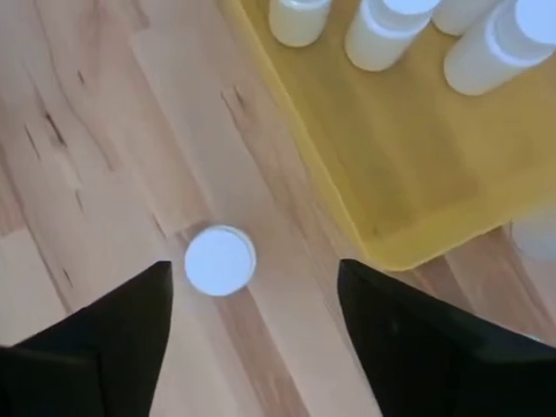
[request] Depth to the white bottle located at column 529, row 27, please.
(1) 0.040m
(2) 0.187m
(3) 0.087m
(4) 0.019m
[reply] (2)
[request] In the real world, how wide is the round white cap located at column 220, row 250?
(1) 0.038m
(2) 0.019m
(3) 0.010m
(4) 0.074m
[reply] (1)
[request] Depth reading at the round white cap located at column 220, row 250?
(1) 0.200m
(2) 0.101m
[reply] (1)
